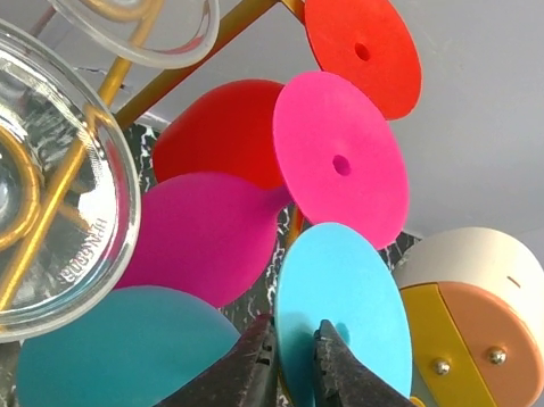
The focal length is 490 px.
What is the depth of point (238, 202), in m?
0.232
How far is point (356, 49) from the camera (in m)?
0.232
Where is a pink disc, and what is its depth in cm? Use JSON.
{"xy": [340, 159], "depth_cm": 19.0}
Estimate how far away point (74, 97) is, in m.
0.113
